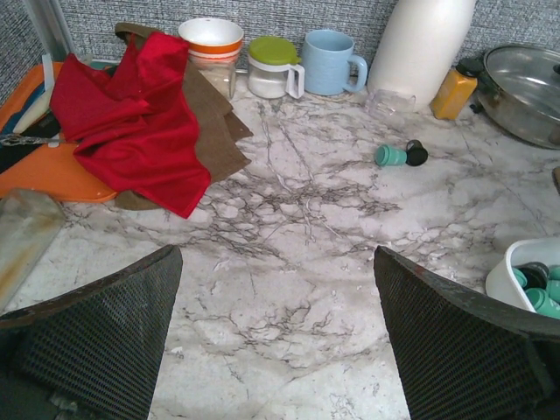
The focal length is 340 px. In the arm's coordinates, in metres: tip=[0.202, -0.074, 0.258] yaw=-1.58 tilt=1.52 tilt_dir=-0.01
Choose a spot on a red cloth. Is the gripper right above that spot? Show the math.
Red cloth: pixel (133, 122)
Where the gripper would land: (245, 376)
Error right in the picture ≈ -0.180 m
Error up in the picture ≈ 0.314 m
Picture right, in the arm's axes = (cos(yaw), sin(yaw)) = (cos(-1.58), sin(-1.58)) = (-0.009, -1.000)
Picture up, in the arm's axes = (-sin(yaw), cos(yaw)) = (1.000, -0.009)
Move = error right × picture right + error up × picture up = -0.180 × (-0.009, -1.000) + 0.314 × (1.000, -0.009) = (0.316, 0.177) m
New position = tip + move = (0.202, -0.074) + (0.316, 0.177) = (0.518, 0.103) m
Distance to move = √(0.316² + 0.177²) = 0.362 m
Lined up (within 0.02 m)? 0.362 ≥ 0.02, so no
